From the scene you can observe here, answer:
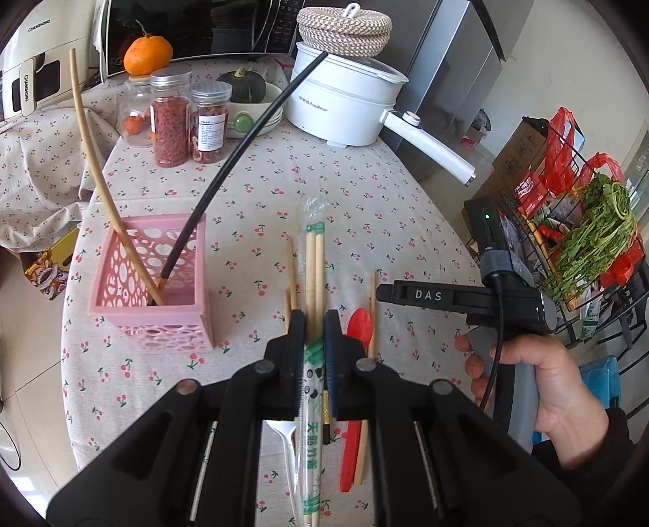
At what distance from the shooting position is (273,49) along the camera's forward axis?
452 mm

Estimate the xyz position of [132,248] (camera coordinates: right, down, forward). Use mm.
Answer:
(-133, -5, 147)

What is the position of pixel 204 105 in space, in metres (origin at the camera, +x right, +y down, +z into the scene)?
(-0.144, -0.198, 0.264)

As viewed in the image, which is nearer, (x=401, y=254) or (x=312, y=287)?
(x=312, y=287)

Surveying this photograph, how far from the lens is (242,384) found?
6.8cm

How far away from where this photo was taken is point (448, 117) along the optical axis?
2.285 feet

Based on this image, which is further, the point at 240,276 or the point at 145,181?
the point at 145,181

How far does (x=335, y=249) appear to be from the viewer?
309 mm

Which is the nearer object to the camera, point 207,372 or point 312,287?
point 312,287

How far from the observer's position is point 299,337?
0.09 metres

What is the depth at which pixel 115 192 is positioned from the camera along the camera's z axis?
25.9 centimetres

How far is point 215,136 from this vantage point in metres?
0.31

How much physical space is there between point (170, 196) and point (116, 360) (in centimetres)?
21.4

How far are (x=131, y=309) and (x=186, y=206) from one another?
20.6 centimetres

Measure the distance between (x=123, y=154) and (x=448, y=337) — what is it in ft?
1.85

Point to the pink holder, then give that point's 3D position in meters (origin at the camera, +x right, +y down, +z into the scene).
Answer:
(150, 279), at (-0.129, 0.020, 0.166)

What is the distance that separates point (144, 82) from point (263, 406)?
0.44m

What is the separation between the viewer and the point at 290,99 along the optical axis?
1.393 feet
